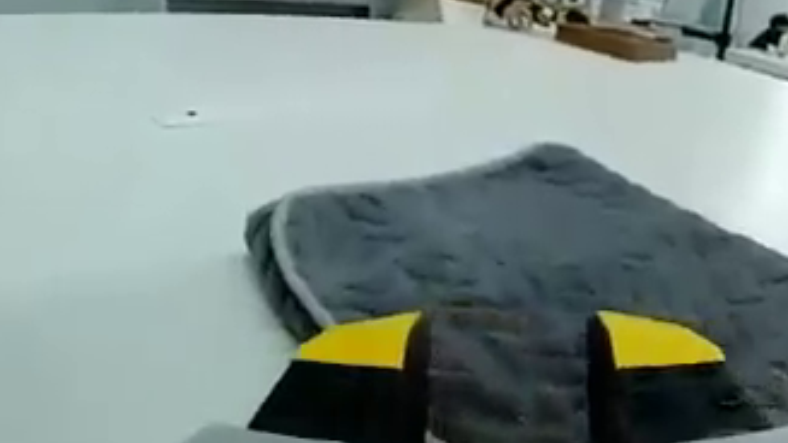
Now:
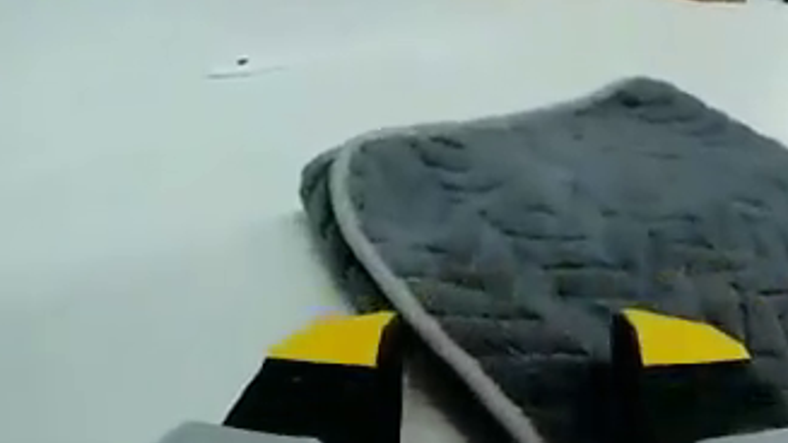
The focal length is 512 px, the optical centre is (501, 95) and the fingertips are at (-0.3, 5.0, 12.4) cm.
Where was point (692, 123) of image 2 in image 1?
[593, 186]
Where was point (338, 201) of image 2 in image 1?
[278, 245]
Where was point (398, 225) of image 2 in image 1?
[327, 266]
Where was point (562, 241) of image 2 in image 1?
[460, 285]
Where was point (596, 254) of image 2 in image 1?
[487, 295]
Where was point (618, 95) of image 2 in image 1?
[527, 159]
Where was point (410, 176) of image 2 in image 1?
[338, 227]
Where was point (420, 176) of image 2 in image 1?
[346, 227]
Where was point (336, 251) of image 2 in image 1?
[274, 287]
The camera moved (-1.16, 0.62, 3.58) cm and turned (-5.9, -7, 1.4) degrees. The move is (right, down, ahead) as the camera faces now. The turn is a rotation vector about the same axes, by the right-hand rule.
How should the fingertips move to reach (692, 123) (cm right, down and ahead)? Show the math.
Match in image 1: (593, 186)
Lens distortion: too large to triangulate
Depth: about 28.6 cm
Right of the camera: about 11.3 cm
Down from the camera: about 1.7 cm
From the fingertips = (right, down, depth) - fingertips = (11.3, 1.7, 28.6) - (-0.3, 5.0, 12.4) = (11.6, -3.3, 16.2) cm
Would closing now pinch that exact spot? no
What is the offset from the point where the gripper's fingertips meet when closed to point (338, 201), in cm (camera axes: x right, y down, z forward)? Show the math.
Match in image 1: (278, 245)
Lens distortion: too large to triangulate
Depth: about 17.0 cm
Right of the camera: about -5.7 cm
Down from the camera: about 3.7 cm
From the fingertips = (right, down, depth) - fingertips = (-5.7, 3.7, 17.0) - (-0.3, 5.0, 12.4) = (-5.4, -1.3, 4.6) cm
Would closing now pinch that exact spot? no
